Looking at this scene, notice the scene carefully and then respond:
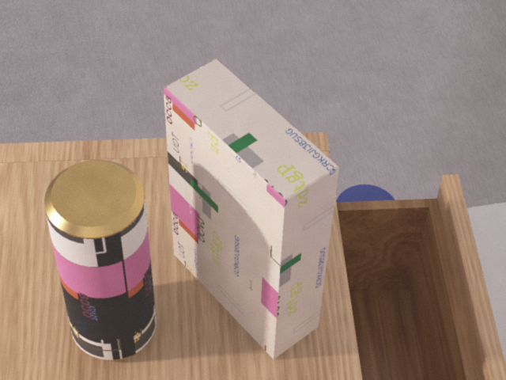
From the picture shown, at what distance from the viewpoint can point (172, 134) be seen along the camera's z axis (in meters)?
0.60

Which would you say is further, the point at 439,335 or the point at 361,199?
the point at 361,199

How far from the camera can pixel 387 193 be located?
1032 millimetres

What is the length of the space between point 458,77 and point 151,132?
66.4cm

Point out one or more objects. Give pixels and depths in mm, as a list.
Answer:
- can [103,257]: 557 mm

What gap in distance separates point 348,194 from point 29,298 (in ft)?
1.42

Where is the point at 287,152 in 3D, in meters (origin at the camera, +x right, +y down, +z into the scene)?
(0.018, -0.020, 0.546)

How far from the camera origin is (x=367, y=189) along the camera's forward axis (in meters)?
1.03

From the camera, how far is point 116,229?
545 millimetres

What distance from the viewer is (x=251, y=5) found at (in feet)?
7.76

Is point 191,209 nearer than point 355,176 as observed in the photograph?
Yes

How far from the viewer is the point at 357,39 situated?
230.3 centimetres

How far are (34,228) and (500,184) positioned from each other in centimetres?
148.6

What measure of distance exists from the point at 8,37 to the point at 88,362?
5.739ft

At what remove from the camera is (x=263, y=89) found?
86.59 inches

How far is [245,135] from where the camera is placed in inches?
21.74

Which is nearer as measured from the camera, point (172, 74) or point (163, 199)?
point (163, 199)

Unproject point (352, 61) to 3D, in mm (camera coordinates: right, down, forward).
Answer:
(213, -276, 2259)
